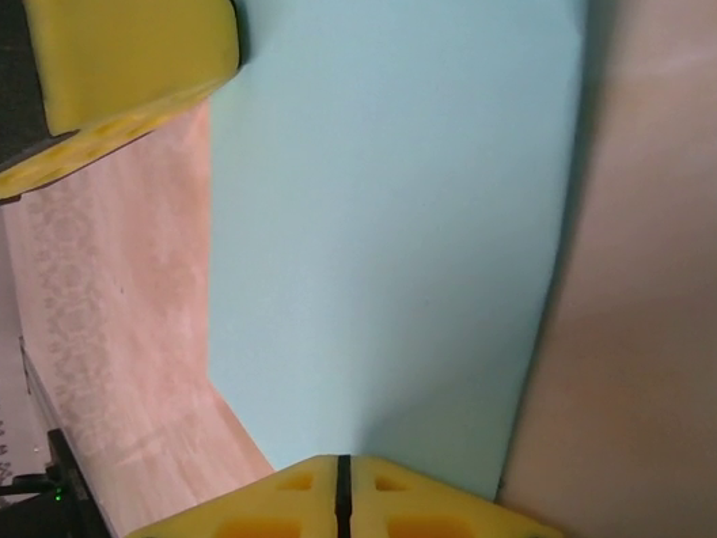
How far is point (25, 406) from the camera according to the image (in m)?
0.65

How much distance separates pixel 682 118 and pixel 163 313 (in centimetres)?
16.5

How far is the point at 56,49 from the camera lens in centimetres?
8.2

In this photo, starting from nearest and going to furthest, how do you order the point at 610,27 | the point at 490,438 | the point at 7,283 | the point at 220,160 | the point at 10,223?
1. the point at 610,27
2. the point at 490,438
3. the point at 220,160
4. the point at 10,223
5. the point at 7,283

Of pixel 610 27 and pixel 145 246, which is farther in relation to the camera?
pixel 145 246

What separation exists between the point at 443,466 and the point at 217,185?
85 millimetres

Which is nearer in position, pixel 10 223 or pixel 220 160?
pixel 220 160

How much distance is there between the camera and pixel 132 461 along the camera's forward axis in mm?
257

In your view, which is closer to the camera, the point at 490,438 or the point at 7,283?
the point at 490,438

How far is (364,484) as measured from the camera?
77 millimetres

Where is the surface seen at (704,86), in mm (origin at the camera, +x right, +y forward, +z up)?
(31, 49, 16)

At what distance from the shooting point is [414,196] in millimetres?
79

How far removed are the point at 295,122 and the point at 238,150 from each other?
0.081 feet

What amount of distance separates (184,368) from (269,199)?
86 millimetres

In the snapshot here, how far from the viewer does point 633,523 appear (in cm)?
6.0

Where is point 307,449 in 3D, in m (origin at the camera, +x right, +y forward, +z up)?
(-0.011, 0.115, -0.039)

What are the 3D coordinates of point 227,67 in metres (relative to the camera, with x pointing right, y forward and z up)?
(-0.026, 0.105, 0.040)

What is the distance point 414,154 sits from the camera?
78 millimetres

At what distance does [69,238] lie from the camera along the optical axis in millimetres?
290

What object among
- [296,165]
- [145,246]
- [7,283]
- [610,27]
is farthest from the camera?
[7,283]

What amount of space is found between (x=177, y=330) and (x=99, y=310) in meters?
0.11

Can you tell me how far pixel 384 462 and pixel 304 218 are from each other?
47 millimetres

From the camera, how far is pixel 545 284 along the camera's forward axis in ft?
0.21
